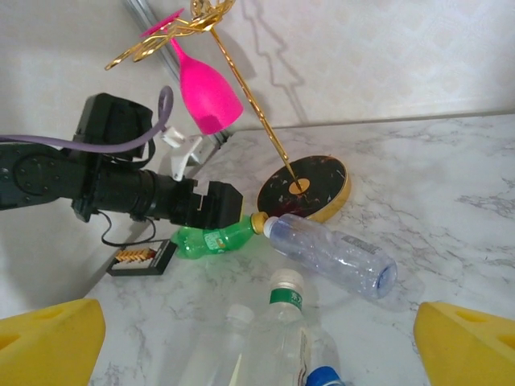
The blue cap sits 0.28 metres from the camera.
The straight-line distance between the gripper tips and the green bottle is 0.41 metres.
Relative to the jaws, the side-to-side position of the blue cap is 0.06 metres right.
